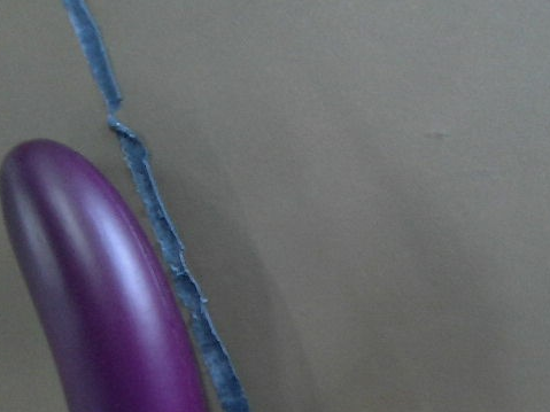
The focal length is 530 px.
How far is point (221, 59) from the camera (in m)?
0.208
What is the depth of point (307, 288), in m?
0.199
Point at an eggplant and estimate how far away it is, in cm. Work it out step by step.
Pixel: (111, 319)
Opposite edges: (50, 346), (177, 307)
Apparent size = √((177 − 50)² + (346 − 307)²) = 133 px
Physical size ≈ 4.2 cm
Distance from the camera = focal length × physical size ÷ apparent size = 530 × 4.2 ÷ 133 = 16.7 cm
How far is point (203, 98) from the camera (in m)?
0.207
